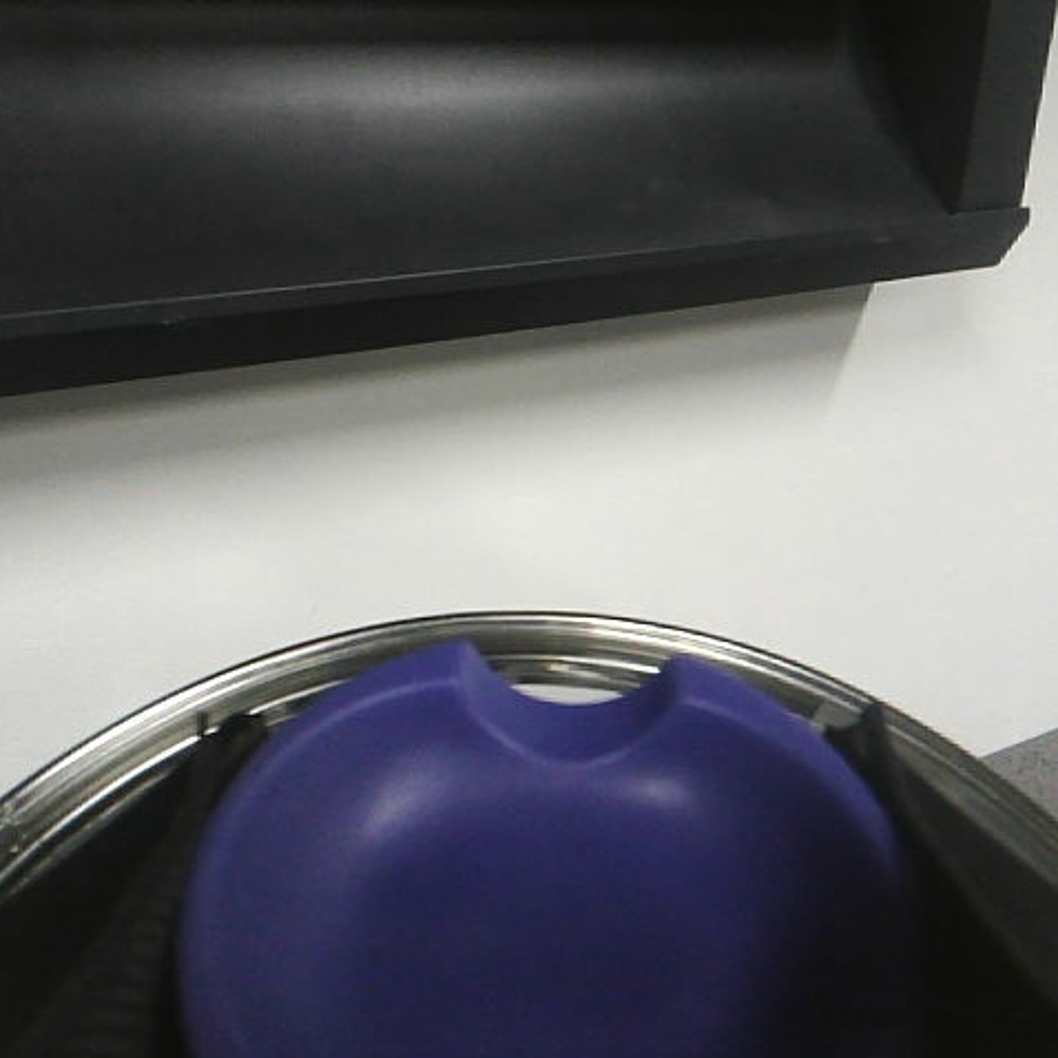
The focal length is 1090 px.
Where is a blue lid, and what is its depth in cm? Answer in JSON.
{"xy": [459, 868], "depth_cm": 8.8}
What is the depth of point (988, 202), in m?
0.397
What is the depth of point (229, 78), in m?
0.302
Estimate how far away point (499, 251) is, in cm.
32.6
